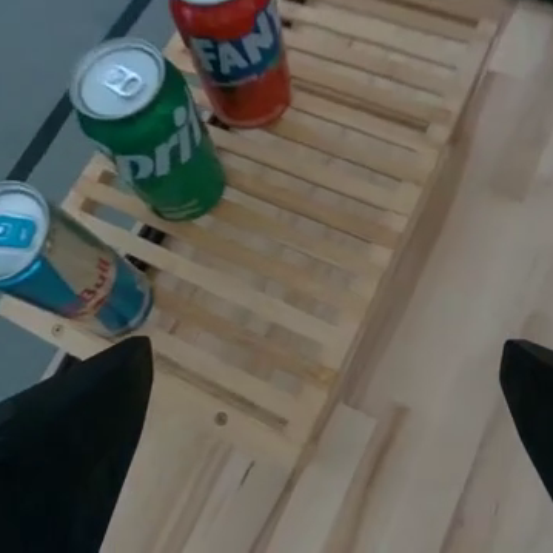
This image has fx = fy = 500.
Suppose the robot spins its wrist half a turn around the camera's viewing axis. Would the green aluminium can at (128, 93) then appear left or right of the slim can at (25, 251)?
left
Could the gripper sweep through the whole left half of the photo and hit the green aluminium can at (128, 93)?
yes
